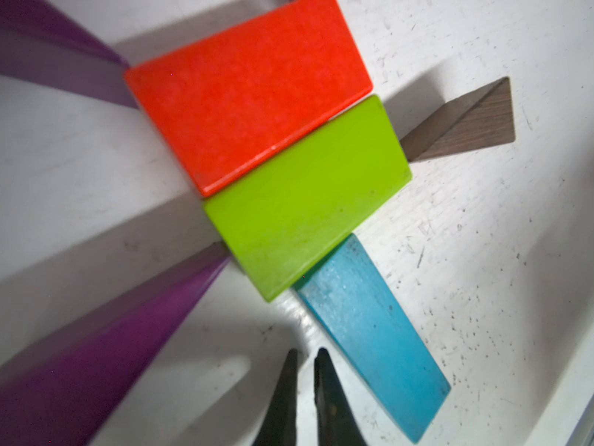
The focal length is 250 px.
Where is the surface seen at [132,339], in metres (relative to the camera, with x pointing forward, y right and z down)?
(0.055, -0.035, 0.023)

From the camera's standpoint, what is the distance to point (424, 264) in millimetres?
126

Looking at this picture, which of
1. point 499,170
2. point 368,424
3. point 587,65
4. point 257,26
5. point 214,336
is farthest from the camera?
point 587,65

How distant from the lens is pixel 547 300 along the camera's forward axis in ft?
0.562

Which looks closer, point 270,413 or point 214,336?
point 270,413

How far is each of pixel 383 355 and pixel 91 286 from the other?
10.4 cm

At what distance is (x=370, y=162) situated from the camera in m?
0.076

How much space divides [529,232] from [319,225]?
0.173 metres

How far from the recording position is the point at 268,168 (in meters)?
0.064

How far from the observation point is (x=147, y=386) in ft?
0.273

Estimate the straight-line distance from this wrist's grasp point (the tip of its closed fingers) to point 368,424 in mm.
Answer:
56

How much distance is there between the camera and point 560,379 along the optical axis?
183 mm

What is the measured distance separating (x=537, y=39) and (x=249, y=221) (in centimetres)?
22.4

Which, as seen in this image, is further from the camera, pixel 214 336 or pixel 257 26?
pixel 214 336

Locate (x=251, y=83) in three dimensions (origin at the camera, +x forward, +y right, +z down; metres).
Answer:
(0.062, -0.011, -0.032)

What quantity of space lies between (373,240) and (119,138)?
10.1 cm

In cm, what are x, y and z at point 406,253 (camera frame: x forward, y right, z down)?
(12.1, 5.4, 1.4)

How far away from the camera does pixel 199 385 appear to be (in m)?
0.089

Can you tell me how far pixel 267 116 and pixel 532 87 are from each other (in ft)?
0.636

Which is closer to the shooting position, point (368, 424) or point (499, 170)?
point (368, 424)

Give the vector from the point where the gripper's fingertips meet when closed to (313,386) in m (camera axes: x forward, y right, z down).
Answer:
(0.011, 0.003, 0.016)

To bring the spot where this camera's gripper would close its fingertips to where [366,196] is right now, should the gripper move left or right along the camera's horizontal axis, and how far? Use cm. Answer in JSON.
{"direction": "right", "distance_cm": 1.8}

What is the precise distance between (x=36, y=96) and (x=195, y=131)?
1.97 inches

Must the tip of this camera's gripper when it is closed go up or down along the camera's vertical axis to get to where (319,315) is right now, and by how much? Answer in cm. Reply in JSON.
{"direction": "up", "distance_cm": 1.8}

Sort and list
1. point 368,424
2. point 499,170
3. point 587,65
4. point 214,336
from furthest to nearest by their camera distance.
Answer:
1. point 587,65
2. point 499,170
3. point 368,424
4. point 214,336

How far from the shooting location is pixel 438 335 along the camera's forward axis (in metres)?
0.132

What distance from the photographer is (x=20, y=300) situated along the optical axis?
0.232 feet
